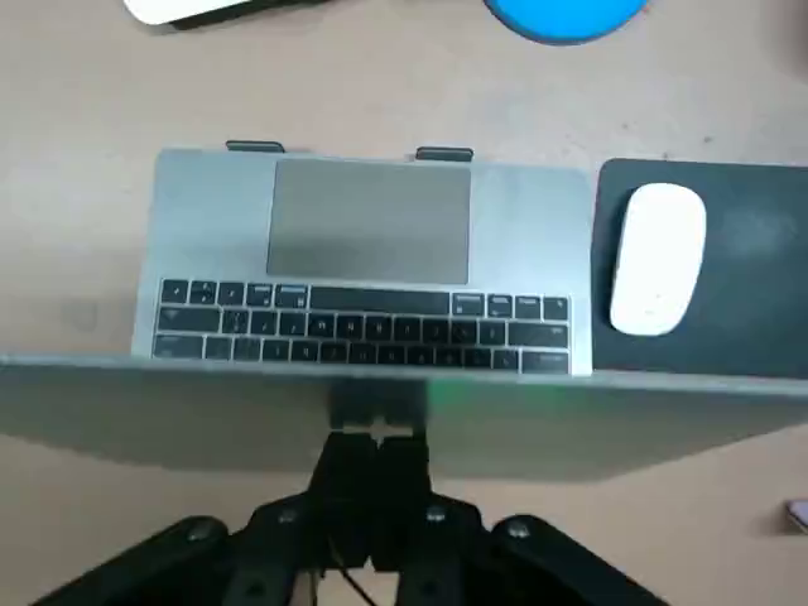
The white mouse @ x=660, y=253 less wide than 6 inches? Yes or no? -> yes
